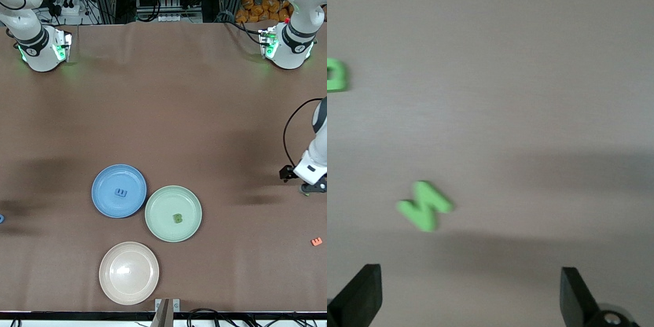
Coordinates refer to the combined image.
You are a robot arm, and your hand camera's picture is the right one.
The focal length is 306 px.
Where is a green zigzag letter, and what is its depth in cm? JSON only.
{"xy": [425, 205], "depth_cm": 23.4}
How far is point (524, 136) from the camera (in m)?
0.232
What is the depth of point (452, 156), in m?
0.237
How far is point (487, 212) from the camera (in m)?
0.239
